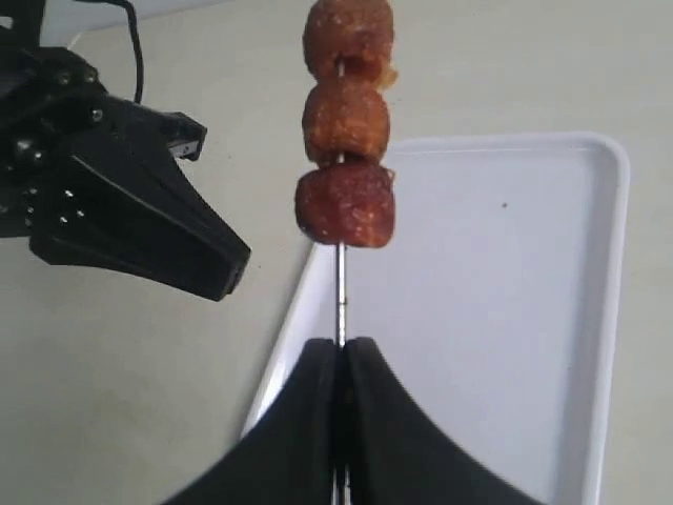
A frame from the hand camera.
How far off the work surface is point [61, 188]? It's 7.8 inches up.
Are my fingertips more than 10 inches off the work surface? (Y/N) N.
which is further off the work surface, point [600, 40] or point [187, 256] It's point [187, 256].
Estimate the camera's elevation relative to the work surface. The camera is at 11.4 inches.
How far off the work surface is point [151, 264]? It's 6.6 inches up.
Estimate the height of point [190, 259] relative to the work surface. Its height is 6.5 inches.
